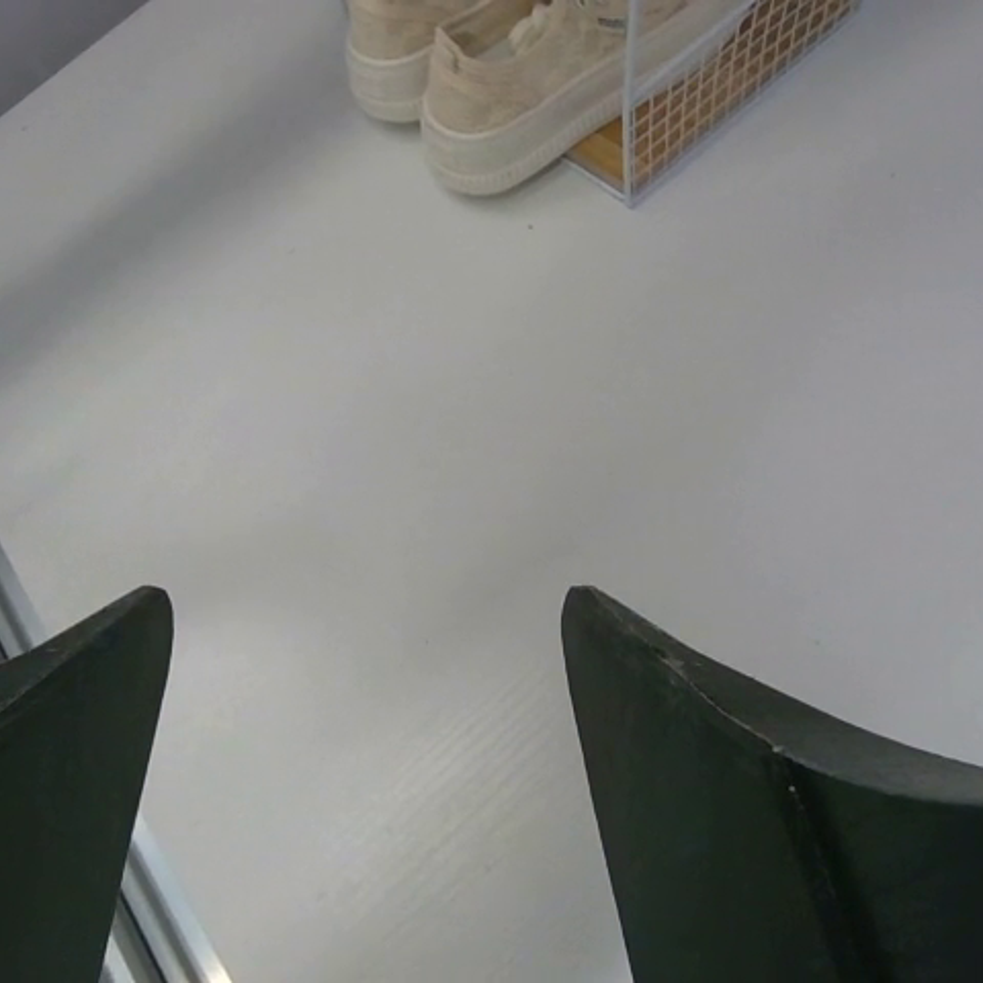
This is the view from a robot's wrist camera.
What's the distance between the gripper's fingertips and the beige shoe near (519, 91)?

411mm

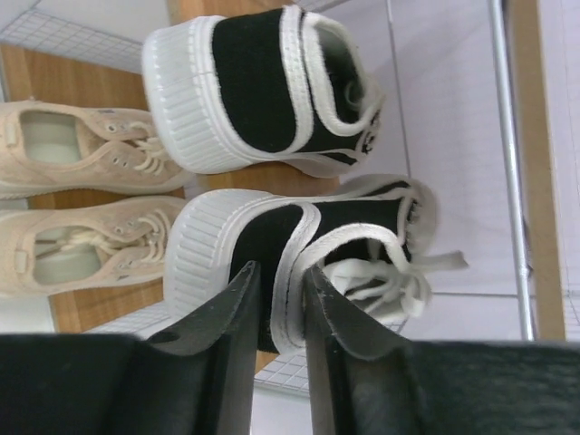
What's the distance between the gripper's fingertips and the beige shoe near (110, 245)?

243mm

